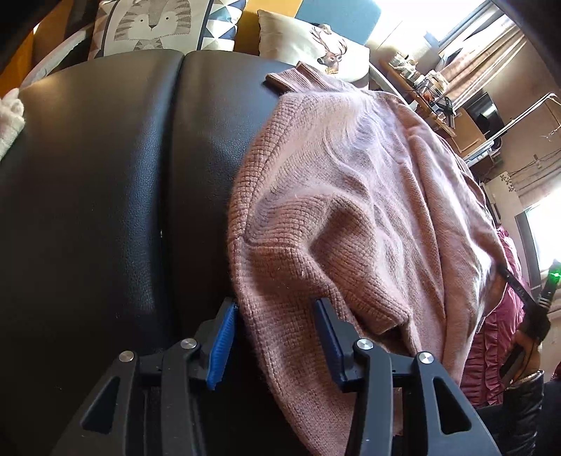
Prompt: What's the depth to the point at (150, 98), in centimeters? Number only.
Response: 14.9

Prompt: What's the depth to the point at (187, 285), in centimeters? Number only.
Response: 11.8

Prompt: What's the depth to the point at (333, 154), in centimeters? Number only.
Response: 18.4

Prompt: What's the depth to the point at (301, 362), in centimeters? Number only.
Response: 10.1

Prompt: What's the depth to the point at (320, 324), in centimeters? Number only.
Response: 9.2

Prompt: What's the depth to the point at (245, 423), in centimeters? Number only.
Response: 9.9

